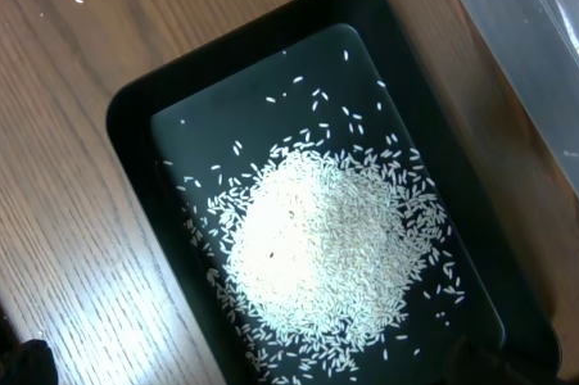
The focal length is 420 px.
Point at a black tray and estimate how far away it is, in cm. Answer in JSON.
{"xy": [191, 108], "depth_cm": 28.7}
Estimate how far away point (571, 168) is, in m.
0.274
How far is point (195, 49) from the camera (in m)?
0.287
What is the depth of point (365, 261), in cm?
28.0
